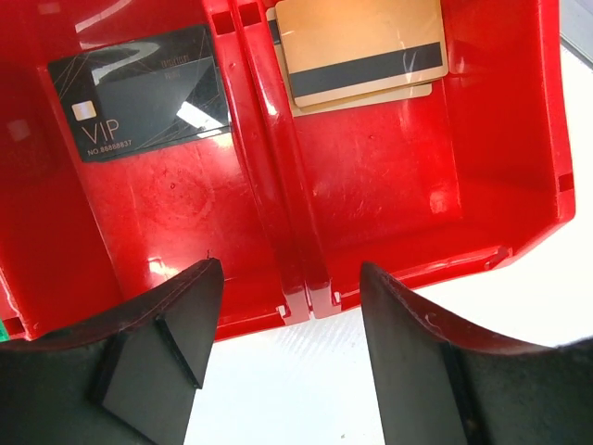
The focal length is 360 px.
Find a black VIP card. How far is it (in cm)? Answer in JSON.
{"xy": [140, 91], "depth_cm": 19.8}
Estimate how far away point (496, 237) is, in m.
0.199
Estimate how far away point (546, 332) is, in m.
0.256
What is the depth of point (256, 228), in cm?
22.1
